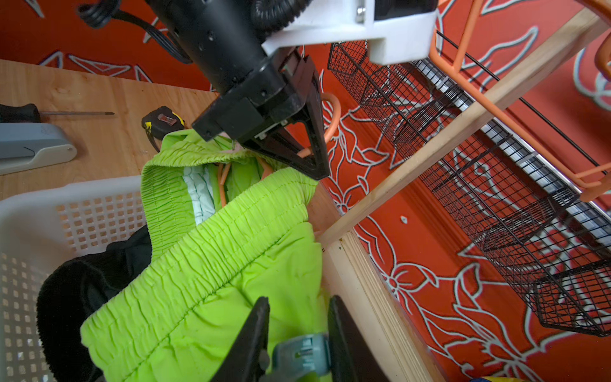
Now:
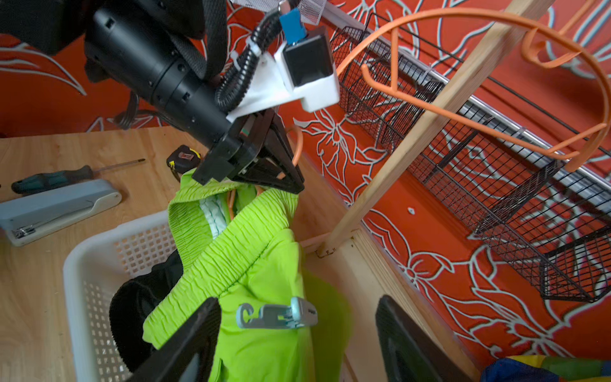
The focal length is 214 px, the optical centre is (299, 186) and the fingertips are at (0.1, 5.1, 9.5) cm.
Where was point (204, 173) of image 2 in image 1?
[213, 123]
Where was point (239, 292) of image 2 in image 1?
[233, 299]
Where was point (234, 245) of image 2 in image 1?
[231, 233]
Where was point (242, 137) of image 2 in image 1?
[286, 75]
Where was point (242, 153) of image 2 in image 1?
[280, 101]
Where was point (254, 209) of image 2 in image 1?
[264, 190]
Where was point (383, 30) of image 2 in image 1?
out of view
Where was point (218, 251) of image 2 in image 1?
[208, 238]
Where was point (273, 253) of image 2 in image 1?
[286, 253]
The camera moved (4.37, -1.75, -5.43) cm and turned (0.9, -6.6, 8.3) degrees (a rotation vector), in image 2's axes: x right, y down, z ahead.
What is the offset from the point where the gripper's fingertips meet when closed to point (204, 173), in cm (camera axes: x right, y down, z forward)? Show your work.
In image 1: (213, 123)
Lens distortion: small
Without the rotation = (213, 123) rotated by (-0.9, 6.6, -8.3) degrees = (233, 140)
Parallax in y = 140 - 173 = -33 px
Pixels from centre = 140 - 186 = -46 px
Depth = (focal length * move down - pixels from centre * move ahead) / parallax = (214 * (-1.75) - (-46) * (-5.43)) / (-33) = (-374.5 - 249.78) / (-33) = -624.28 / (-33) = 18.9 cm
Right of the camera = (x - centre x) * depth / focal length = (204 - 299) * 18.9 / 214 = -8.4 cm
Down from the camera = (y - centre y) * depth / focal length = (173 - 186) * 18.9 / 214 = -1.1 cm
From the fingertips = (right, down, depth) - fingertips = (-8.4, -1.1, 18.9) - (0.1, 5.1, 9.5) = (-8.5, -6.2, 9.4) cm
Would the fingertips close on that exact spot? no
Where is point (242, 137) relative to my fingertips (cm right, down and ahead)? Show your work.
In image 1: (286, 75)
Lens distortion: small
Without the rotation = (286, 75) rotated by (-0.9, 6.6, -8.3) degrees = (295, 81)
Parallax in y = 81 - 137 = -56 px
Pixels from centre = 81 - 186 = -105 px
Depth = (focal length * move down - pixels from centre * move ahead) / parallax = (214 * (-1.75) - (-105) * (-5.43)) / (-56) = (-374.5 - 570.15) / (-56) = -944.65 / (-56) = 16.9 cm
Right of the camera ≈ -4.5 cm
Down from the camera ≈ -3.6 cm
From the fingertips = (right, down, depth) - fingertips = (-4.5, -3.6, 16.9) - (0.1, 5.1, 9.5) = (-4.6, -8.7, 7.4) cm
Would the fingertips close on that exact spot? no
